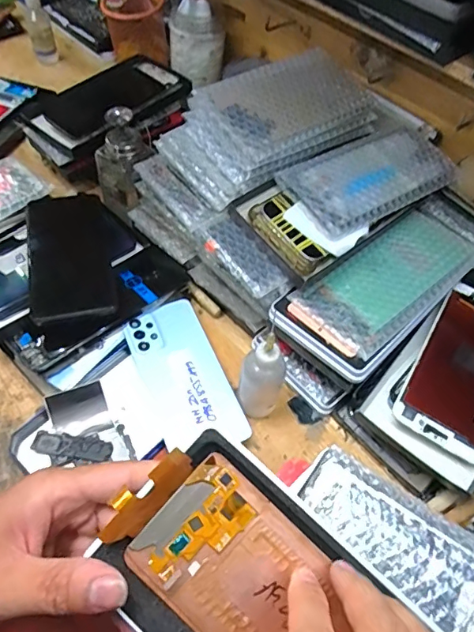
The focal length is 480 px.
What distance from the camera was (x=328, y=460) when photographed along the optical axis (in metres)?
0.340

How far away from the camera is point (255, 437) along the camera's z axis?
417 millimetres

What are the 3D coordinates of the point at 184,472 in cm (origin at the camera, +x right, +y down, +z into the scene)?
(-2.8, 8.3, 25.4)

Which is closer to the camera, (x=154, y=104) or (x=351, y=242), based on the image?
(x=351, y=242)

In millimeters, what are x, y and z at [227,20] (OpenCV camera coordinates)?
(-12, -382, 615)

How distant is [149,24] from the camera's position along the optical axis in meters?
0.689

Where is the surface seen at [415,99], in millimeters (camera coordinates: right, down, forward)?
(187, -228, 499)

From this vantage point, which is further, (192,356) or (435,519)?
(192,356)

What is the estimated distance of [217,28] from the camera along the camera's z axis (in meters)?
0.617

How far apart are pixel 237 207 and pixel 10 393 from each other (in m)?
0.263

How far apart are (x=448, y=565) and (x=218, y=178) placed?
34.1 cm

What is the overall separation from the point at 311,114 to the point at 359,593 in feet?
1.239

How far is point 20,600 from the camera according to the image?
0.222 meters

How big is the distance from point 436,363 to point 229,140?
0.259 m

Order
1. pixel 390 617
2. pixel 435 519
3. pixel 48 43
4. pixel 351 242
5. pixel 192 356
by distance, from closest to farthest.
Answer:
1. pixel 390 617
2. pixel 435 519
3. pixel 351 242
4. pixel 192 356
5. pixel 48 43

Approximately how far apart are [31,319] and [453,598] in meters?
0.385

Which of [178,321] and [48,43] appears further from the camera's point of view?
[48,43]

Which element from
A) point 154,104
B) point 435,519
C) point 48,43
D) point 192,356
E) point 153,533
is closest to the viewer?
point 153,533

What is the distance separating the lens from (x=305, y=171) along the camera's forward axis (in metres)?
0.426

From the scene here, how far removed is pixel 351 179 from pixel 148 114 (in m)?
0.291

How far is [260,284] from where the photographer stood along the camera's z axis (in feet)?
1.307

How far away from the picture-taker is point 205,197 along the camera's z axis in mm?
425

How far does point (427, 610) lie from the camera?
286 mm
